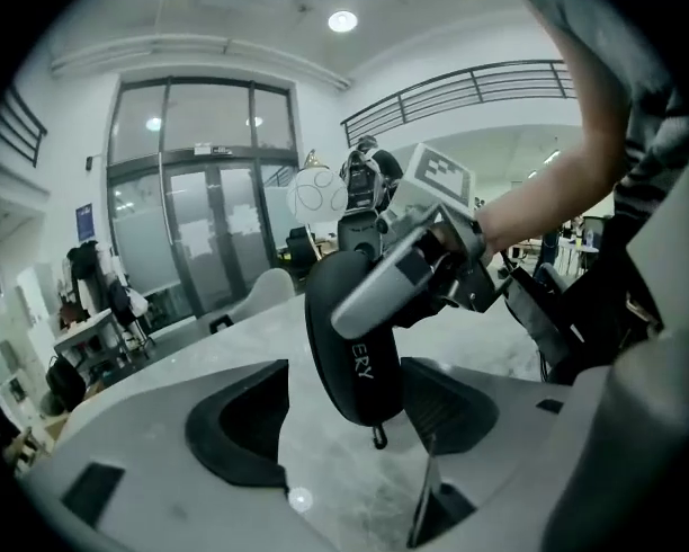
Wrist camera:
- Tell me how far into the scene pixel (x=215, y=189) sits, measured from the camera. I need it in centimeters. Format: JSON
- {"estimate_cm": 223.1}
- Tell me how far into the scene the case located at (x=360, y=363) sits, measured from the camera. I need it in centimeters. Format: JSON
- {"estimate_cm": 10.7}
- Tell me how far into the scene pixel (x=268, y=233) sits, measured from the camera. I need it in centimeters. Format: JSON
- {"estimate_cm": 298.4}
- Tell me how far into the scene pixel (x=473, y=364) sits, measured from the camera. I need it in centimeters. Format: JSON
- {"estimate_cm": 21.2}
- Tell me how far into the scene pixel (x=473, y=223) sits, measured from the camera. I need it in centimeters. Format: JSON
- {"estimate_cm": 11.3}
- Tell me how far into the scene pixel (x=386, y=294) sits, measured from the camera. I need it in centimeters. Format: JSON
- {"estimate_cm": 10.4}
